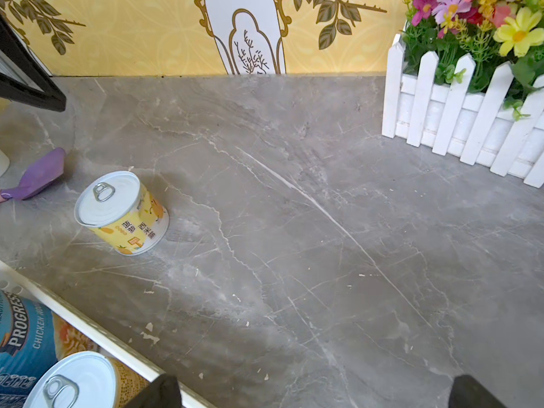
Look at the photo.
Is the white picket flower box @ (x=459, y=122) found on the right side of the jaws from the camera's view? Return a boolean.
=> True
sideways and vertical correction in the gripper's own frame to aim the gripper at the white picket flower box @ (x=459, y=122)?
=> Right by 174 millimetres / up by 37 millimetres.
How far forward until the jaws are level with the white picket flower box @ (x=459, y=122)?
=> About 296 millimetres.
